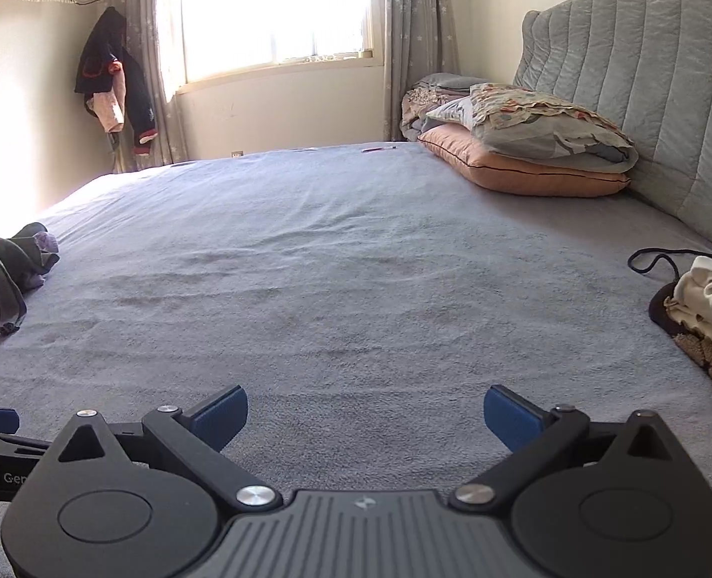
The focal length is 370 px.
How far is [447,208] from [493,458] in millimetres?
517

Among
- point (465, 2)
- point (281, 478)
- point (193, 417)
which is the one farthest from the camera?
point (465, 2)

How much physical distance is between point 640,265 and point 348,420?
461mm

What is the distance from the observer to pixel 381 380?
0.298 metres

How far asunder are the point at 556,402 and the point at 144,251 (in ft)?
2.152

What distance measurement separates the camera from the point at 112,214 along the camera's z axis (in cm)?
90.3

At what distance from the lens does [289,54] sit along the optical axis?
2221 millimetres

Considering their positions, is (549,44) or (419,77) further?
(419,77)

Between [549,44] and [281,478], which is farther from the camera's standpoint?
[549,44]

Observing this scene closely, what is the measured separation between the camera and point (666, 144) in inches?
21.37

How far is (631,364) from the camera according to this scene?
26.7 cm

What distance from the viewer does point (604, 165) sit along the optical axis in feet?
2.131

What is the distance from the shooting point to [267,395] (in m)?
0.290

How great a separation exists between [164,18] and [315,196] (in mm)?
2355

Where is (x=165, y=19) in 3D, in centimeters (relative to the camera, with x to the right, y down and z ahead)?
(-134.7, -190.2, 183.7)

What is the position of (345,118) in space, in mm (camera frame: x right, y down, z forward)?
(-75, -1144, 2313)

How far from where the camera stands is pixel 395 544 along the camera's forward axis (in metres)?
0.045

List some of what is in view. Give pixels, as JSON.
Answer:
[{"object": "padded headboard", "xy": [670, 74]}, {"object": "black cord", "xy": [668, 251]}]
